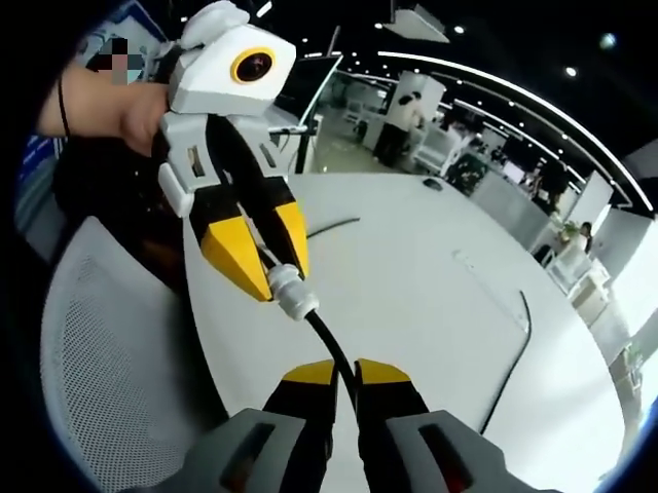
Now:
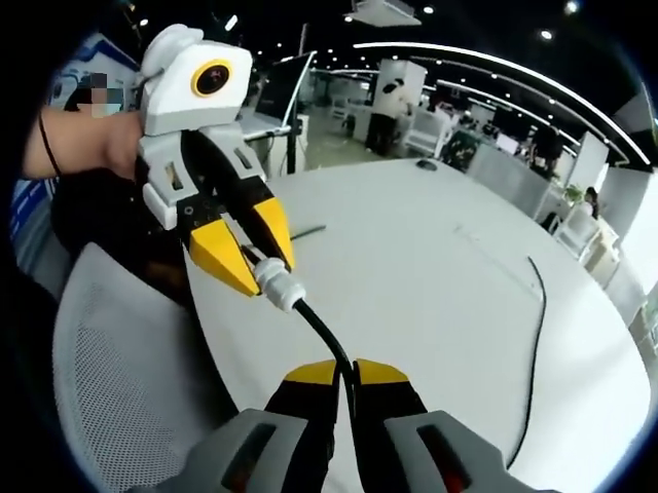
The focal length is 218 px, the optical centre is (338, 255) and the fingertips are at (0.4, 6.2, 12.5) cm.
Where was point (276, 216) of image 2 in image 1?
[295, 221]
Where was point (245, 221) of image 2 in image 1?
[263, 221]
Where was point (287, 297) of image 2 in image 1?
[301, 307]
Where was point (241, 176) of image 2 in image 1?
[265, 174]
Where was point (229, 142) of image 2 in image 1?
[255, 135]
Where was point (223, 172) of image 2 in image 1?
[247, 166]
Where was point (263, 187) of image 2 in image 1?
[286, 189]
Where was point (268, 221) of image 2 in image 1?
[288, 226]
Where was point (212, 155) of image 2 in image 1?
[237, 146]
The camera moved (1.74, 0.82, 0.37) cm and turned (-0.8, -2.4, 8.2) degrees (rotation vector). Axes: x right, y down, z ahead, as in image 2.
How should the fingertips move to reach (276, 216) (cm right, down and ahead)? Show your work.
Same point in image 1: (295, 221)
Lens distortion: too large to triangulate
Estimated depth ≈ 13.6 cm
Right of the camera ≈ -4.1 cm
Down from the camera ≈ -2.6 cm
Offset = (right, down, depth) − fingertips = (-4.1, -2.6, 13.6) − (0.4, 6.2, 12.5) = (-4.5, -8.8, 1.1) cm
Between the fingers? no
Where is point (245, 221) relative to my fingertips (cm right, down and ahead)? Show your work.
Same point in image 1: (263, 221)
Lens distortion: too large to triangulate
Estimated depth ≈ 13.9 cm
Right of the camera ≈ -6.4 cm
Down from the camera ≈ -2.4 cm
Offset = (right, down, depth) − fingertips = (-6.4, -2.4, 13.9) − (0.4, 6.2, 12.5) = (-6.8, -8.6, 1.4) cm
Between the fingers? no
